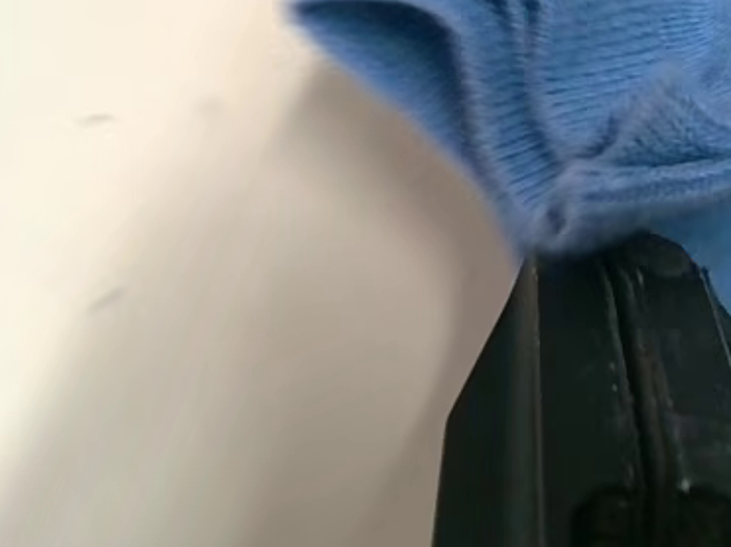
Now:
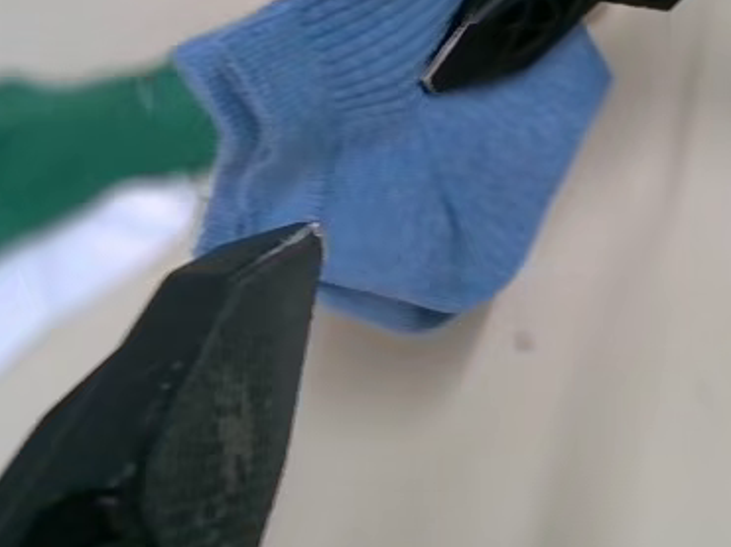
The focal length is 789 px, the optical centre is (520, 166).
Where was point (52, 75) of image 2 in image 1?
out of view
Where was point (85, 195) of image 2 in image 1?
out of view
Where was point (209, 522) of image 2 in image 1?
on the gripper
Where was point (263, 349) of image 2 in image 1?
on the gripper
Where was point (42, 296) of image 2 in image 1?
out of view
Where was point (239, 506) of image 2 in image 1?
on the gripper
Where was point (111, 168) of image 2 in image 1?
out of view
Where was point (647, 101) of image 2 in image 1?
out of view
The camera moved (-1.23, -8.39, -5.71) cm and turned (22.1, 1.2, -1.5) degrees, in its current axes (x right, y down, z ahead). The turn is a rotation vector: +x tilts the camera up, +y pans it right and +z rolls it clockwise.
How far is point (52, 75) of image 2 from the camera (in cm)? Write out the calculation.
Match in image 1: out of view, so can't triangulate
Depth ≈ 32.9 cm
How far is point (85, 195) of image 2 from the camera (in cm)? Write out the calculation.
Match in image 1: out of view, so can't triangulate
Depth ≈ 27.8 cm
